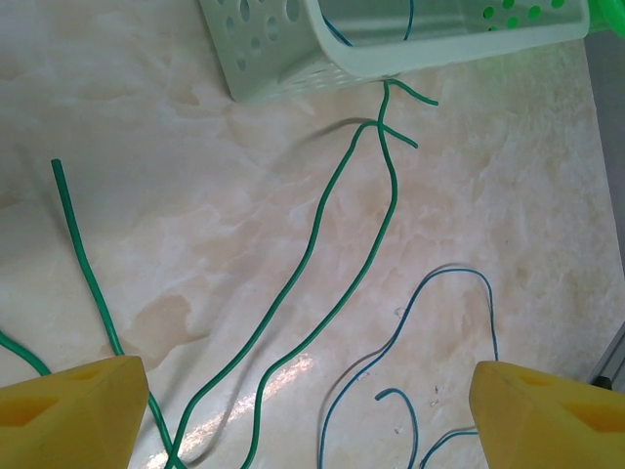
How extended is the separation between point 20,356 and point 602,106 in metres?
0.706

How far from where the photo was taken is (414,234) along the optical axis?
0.892 ft

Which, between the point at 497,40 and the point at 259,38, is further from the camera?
the point at 497,40

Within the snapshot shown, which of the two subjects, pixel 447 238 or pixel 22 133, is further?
pixel 447 238

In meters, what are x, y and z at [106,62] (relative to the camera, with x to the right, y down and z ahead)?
(-0.084, -0.074, 0.161)

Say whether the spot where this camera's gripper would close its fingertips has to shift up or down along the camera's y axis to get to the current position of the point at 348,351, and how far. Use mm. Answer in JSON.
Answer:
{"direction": "down", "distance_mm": 34}

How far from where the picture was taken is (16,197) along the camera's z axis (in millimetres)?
141

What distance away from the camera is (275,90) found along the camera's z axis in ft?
0.556

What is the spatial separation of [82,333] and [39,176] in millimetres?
63

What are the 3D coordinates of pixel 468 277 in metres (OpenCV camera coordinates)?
(0.131, 0.032, 0.308)

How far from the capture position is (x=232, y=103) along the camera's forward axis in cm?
19.4

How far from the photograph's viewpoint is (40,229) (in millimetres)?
145

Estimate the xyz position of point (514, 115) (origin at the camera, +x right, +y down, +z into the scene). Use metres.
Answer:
(0.199, -0.116, 0.364)

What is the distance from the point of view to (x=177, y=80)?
17.8 cm

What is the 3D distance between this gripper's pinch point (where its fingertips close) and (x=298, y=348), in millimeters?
119

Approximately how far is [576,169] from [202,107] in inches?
17.77

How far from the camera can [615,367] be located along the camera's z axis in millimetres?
488

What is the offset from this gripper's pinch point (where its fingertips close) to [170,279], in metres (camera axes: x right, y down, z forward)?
(-0.062, -0.015, 0.079)

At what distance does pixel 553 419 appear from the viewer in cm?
6.5

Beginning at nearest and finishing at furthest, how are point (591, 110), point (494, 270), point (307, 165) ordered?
point (307, 165) → point (494, 270) → point (591, 110)

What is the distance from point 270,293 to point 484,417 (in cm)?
12.9

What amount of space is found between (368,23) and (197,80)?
0.130 metres

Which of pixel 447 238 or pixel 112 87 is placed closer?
pixel 112 87

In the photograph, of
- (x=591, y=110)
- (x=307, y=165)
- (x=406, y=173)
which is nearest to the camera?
(x=307, y=165)

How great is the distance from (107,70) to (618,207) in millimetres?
694

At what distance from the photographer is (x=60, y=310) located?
148 mm

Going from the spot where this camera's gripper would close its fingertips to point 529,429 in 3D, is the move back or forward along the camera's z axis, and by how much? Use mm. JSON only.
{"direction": "back", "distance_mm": 22}
